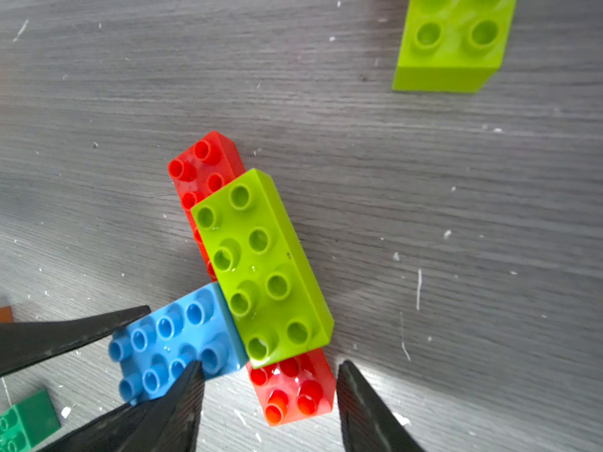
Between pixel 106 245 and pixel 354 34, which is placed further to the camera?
pixel 106 245

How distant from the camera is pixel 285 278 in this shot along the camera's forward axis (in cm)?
8.8

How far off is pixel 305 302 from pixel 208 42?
0.139m

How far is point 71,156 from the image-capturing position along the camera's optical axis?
0.163 meters

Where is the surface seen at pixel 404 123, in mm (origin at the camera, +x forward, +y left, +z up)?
(115, -43, 41)

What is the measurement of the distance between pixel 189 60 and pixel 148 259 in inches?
4.44

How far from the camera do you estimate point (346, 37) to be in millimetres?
119

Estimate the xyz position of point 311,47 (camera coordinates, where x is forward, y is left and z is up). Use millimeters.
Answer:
(123, -4, 80)

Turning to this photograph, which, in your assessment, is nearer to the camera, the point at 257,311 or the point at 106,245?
the point at 257,311

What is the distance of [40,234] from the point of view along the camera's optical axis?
173 millimetres

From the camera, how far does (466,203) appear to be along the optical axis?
11.1 centimetres

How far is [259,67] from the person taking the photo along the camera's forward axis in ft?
0.425

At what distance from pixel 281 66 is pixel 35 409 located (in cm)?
27.9

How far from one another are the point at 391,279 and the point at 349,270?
1.8 centimetres

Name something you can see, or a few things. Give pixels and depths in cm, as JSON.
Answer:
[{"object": "blue brick", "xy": [166, 344], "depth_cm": 10.0}, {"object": "lime brick", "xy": [451, 42], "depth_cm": 9.4}, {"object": "red brick", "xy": [292, 391], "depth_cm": 10.5}]

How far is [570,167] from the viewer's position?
0.103 metres

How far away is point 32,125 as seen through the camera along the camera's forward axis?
0.172 m

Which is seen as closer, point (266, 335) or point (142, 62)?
point (266, 335)
